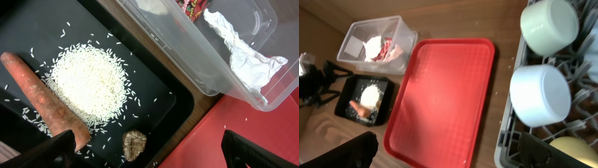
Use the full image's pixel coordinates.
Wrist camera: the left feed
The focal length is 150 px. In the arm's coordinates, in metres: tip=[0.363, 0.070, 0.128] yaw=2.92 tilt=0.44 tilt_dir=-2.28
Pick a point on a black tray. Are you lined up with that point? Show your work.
Black tray: at (154, 97)
Spot straight below the gripper: (129, 100)
Gap right in the image ≈ 0.038 m
Gap up in the image ≈ 0.002 m
Image right, in the arm's axes = (cos(yaw), sin(yaw)) = (cos(2.92), sin(2.92)) = (-0.976, 0.220)
Image up, in the arm's axes = (-sin(yaw), cos(yaw)) = (-0.220, -0.976)
Move = gap right × image right + gap up × image up = 0.038 × (-0.976, 0.220) + 0.002 × (-0.220, -0.976) = (-0.038, 0.006) m
New position = tip + move = (0.363, 0.070) + (-0.038, 0.006) = (0.325, 0.076) m
Length of the move = √((-0.038)² + 0.006²) = 0.038 m
Lined up (within 0.02 m)? 0.038 ≥ 0.02, so no
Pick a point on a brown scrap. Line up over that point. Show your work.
Brown scrap: at (134, 144)
Spot straight below the gripper: (129, 100)
Gap right in the image ≈ 0.004 m
Gap up in the image ≈ -0.061 m
Image right, in the arm's axes = (cos(yaw), sin(yaw)) = (cos(2.92), sin(2.92)) = (-0.976, 0.220)
Image up, in the arm's axes = (-sin(yaw), cos(yaw)) = (-0.220, -0.976)
Move = gap right × image right + gap up × image up = 0.004 × (-0.976, 0.220) + (-0.061) × (-0.220, -0.976) = (0.010, 0.060) m
New position = tip + move = (0.363, 0.070) + (0.010, 0.060) = (0.373, 0.130) m
Length of the move = √(0.010² + 0.060²) = 0.061 m
Lined up to begin with (within 0.02 m)? 0.061 ≥ 0.02, so no
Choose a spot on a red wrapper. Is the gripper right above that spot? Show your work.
Red wrapper: at (191, 7)
Spot straight below the gripper: (129, 100)
Gap right in the image ≈ 0.085 m
Gap up in the image ≈ 0.135 m
Image right, in the arm's axes = (cos(yaw), sin(yaw)) = (cos(2.92), sin(2.92)) = (-0.976, 0.220)
Image up, in the arm's axes = (-sin(yaw), cos(yaw)) = (-0.220, -0.976)
Move = gap right × image right + gap up × image up = 0.085 × (-0.976, 0.220) + 0.135 × (-0.220, -0.976) = (-0.113, -0.113) m
New position = tip + move = (0.363, 0.070) + (-0.113, -0.113) = (0.250, -0.043) m
Length of the move = √((-0.113)² + (-0.113)²) = 0.160 m
Lined up (within 0.02 m)? 0.160 ≥ 0.02, so no
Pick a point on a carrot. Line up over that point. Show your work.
Carrot: at (44, 101)
Spot straight below the gripper: (129, 100)
Gap right in the image ≈ -0.105 m
Gap up in the image ≈ 0.006 m
Image right, in the arm's axes = (cos(yaw), sin(yaw)) = (cos(2.92), sin(2.92)) = (-0.976, 0.220)
Image up, in the arm's axes = (-sin(yaw), cos(yaw)) = (-0.220, -0.976)
Move = gap right × image right + gap up × image up = -0.105 × (-0.976, 0.220) + 0.006 × (-0.220, -0.976) = (0.101, -0.029) m
New position = tip + move = (0.363, 0.070) + (0.101, -0.029) = (0.464, 0.041) m
Length of the move = √(0.101² + (-0.029)²) = 0.105 m
Lined up to begin with (within 0.02 m)? 0.105 ≥ 0.02, so no
